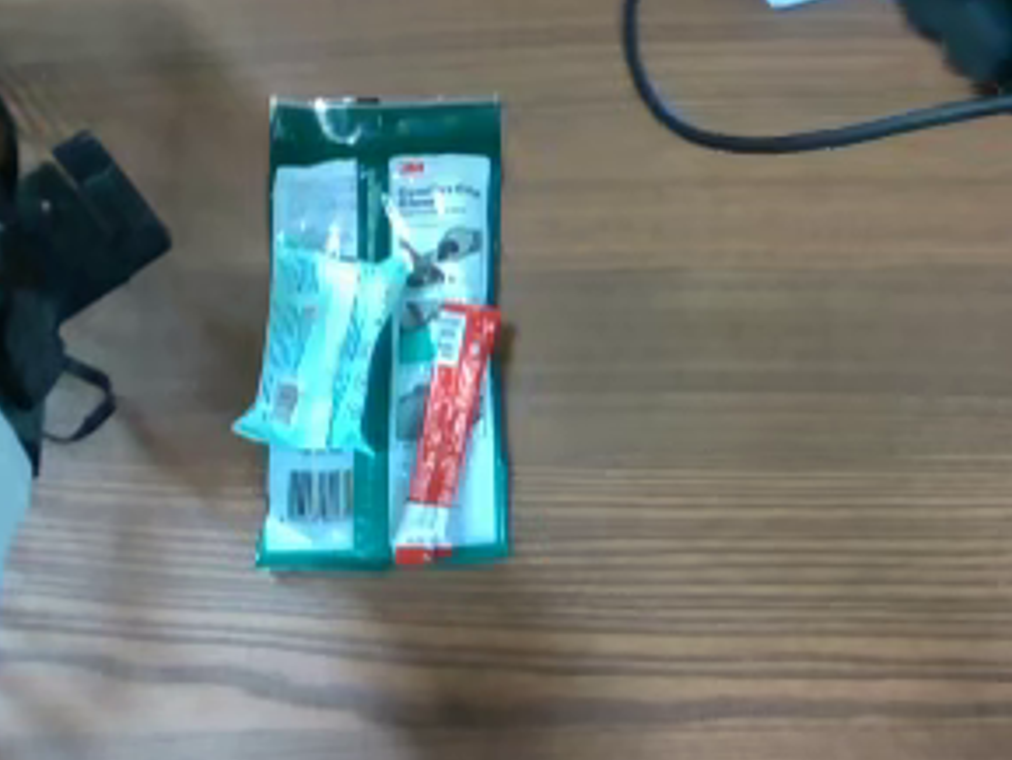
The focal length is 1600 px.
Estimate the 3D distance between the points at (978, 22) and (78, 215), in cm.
44.1
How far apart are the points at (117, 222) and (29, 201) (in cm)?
4.4
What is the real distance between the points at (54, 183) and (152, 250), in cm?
5.8
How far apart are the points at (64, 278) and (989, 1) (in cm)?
46.1
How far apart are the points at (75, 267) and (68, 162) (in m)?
0.052
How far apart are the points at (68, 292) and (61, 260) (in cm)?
1.5
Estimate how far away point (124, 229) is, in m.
0.762
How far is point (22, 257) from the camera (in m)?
0.680
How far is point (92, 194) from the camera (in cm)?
75.4
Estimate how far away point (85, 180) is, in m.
0.757
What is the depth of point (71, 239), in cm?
73.7
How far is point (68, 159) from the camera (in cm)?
75.3
